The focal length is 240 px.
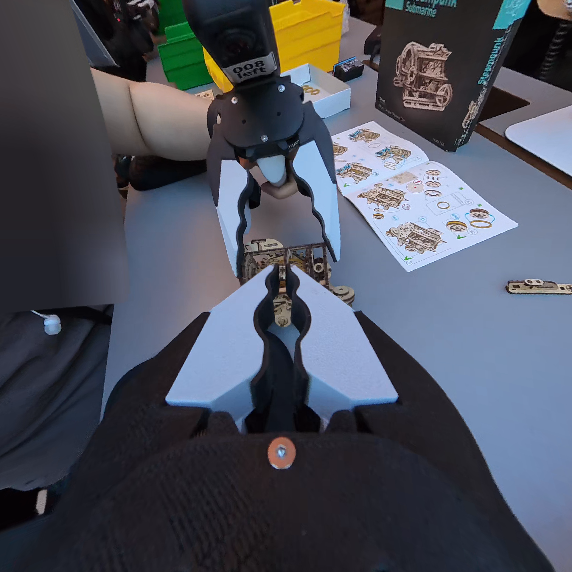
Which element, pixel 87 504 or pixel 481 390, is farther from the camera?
pixel 481 390

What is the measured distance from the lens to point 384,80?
41.1cm

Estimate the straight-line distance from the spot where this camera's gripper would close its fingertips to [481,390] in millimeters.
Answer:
197

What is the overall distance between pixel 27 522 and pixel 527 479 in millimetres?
537

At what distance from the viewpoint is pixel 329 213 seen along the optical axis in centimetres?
20.0

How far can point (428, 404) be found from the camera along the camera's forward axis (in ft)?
0.206

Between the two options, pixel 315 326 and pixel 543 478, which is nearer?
pixel 315 326

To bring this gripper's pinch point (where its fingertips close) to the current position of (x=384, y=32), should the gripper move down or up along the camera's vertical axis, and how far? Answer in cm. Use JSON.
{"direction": "up", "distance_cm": 37.7}

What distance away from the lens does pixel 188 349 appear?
7.9cm

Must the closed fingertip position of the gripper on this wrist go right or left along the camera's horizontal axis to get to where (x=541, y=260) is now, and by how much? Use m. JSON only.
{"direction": "right", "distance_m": 0.265}

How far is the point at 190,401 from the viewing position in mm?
64

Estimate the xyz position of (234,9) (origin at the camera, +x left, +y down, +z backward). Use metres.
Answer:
(0.027, -0.145, -0.126)

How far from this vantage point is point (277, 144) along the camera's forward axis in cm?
20.5

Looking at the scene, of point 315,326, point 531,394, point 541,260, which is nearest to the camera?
point 315,326

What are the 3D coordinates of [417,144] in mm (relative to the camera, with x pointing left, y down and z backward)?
(-210, -225, -382)

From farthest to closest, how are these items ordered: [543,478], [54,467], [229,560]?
[54,467]
[543,478]
[229,560]

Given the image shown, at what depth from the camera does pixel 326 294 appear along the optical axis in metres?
0.106

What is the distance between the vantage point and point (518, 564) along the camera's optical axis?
40 millimetres

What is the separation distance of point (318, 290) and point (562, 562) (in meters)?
0.230

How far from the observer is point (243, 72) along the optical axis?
0.186m

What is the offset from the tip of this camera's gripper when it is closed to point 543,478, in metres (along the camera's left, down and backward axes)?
(-0.180, 0.147, -0.013)

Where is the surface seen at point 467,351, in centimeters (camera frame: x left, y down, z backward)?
(-16.3, 5.9, -21.6)

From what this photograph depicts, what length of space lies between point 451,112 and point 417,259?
0.228 m

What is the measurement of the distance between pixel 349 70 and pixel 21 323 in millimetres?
705

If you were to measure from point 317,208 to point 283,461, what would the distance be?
0.184 metres

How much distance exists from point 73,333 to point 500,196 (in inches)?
21.19

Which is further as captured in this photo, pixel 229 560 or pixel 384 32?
pixel 384 32
